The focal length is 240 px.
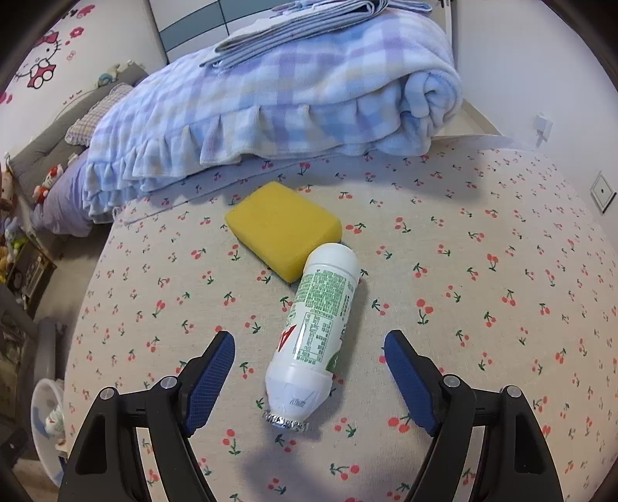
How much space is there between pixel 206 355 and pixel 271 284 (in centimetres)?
10.1

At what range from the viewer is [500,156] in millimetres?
239

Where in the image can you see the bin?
(43, 417)

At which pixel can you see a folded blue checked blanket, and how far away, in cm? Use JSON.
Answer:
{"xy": [278, 96], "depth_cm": 18.1}

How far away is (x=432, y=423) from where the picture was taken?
0.191 ft

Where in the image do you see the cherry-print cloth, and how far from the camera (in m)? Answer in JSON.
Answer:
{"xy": [482, 278], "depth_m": 0.156}

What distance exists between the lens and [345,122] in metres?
0.196

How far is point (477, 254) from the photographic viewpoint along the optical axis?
0.168 m

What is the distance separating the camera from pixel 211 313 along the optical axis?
0.583 ft

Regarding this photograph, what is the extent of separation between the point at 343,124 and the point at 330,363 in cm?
20.8

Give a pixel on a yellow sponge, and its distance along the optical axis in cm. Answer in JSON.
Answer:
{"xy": [282, 227], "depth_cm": 17.5}

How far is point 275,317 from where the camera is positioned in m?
0.169

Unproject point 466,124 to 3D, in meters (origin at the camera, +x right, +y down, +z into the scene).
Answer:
(0.973, -0.928, 1.044)

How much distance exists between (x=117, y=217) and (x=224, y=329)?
30.2 cm

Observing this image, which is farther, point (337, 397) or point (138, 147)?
point (138, 147)

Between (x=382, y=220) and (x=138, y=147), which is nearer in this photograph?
(x=382, y=220)

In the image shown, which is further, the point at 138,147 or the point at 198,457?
the point at 138,147

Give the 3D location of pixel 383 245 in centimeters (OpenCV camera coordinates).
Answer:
(6.0, -2.2, 18.9)

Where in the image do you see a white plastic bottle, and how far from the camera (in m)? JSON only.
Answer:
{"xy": [314, 331], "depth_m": 0.122}

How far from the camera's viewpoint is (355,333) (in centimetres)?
15.4

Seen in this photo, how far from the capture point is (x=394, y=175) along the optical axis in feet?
0.762

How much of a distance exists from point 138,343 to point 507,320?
31.3 cm
